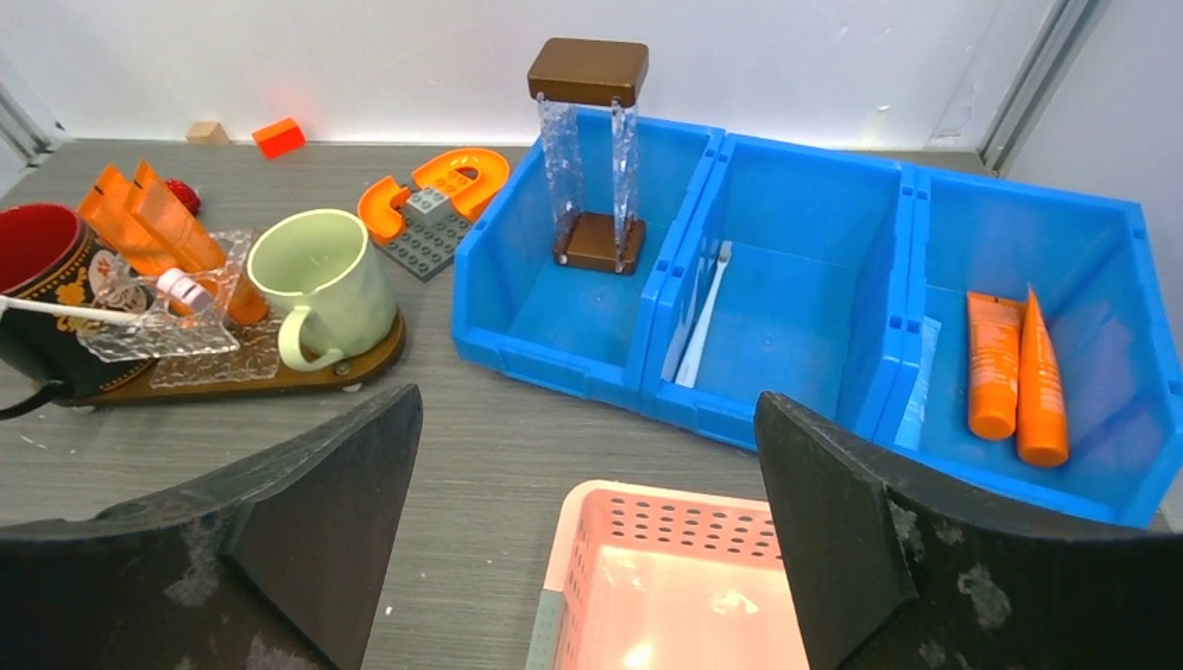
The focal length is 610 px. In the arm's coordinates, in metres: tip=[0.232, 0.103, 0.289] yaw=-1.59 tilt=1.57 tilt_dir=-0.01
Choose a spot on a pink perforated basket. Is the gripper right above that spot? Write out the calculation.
Pink perforated basket: at (667, 596)
Where the gripper would land: (621, 656)
Error right in the image ≈ 0.030 m
Error up in the image ≈ 0.035 m
Image right, in the arm's axes = (cos(yaw), sin(yaw)) = (cos(-1.59), sin(-1.59)) = (-0.019, -1.000)
Image up, in the arm's axes = (-sin(yaw), cos(yaw)) = (1.000, -0.019)
Move = error right × image right + error up × image up = 0.030 × (-0.019, -1.000) + 0.035 × (1.000, -0.019) = (0.034, -0.031) m
New position = tip + move = (0.232, 0.103) + (0.034, -0.031) = (0.266, 0.072) m
Length of the move = √(0.034² + (-0.031)²) = 0.046 m
Lined up (within 0.02 m)? 0.046 ≥ 0.02, so no
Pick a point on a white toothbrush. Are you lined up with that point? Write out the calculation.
White toothbrush: at (692, 359)
Where the gripper would land: (621, 656)
Error right in the image ≈ 0.062 m
Error up in the image ≈ 0.216 m
Image right, in the arm's axes = (cos(yaw), sin(yaw)) = (cos(-1.59), sin(-1.59)) = (-0.019, -1.000)
Image up, in the arm's axes = (-sin(yaw), cos(yaw)) = (1.000, -0.019)
Move = error right × image right + error up × image up = 0.062 × (-0.019, -1.000) + 0.216 × (1.000, -0.019) = (0.215, -0.066) m
New position = tip + move = (0.232, 0.103) + (0.215, -0.066) = (0.447, 0.037) m
Length of the move = √(0.215² + (-0.066)²) = 0.225 m
Lined up (within 0.02 m)? 0.225 ≥ 0.02, so no
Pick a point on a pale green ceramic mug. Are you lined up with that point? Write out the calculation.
Pale green ceramic mug: at (314, 265)
Where the gripper would land: (621, 656)
Error right in the image ≈ -0.239 m
Error up in the image ≈ 0.268 m
Image right, in the arm's axes = (cos(yaw), sin(yaw)) = (cos(-1.59), sin(-1.59)) = (-0.019, -1.000)
Image up, in the arm's axes = (-sin(yaw), cos(yaw)) = (1.000, -0.019)
Move = error right × image right + error up × image up = -0.239 × (-0.019, -1.000) + 0.268 × (1.000, -0.019) = (0.273, 0.234) m
New position = tip + move = (0.232, 0.103) + (0.273, 0.234) = (0.505, 0.337) m
Length of the move = √(0.273² + 0.234²) = 0.360 m
Lined up (within 0.02 m)? 0.360 ≥ 0.02, so no
